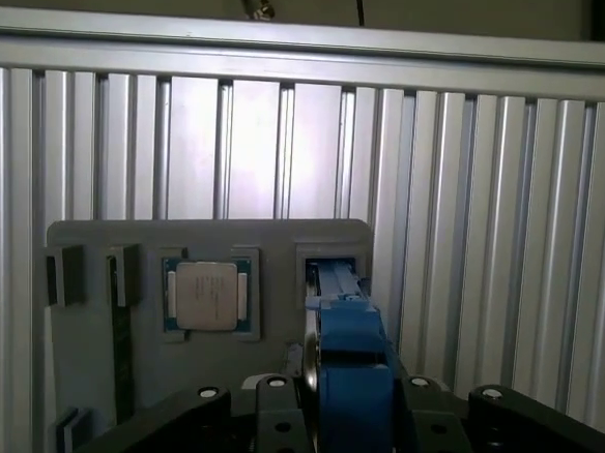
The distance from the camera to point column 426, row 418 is 9.4 cm.
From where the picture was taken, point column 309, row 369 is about 13.0 cm away.
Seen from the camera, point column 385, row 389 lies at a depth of 11.4 cm.
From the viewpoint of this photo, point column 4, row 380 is 27.0 cm away.
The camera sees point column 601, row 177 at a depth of 26.7 cm.
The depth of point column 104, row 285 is 24.8 cm.
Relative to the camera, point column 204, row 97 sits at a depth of 25.9 cm.
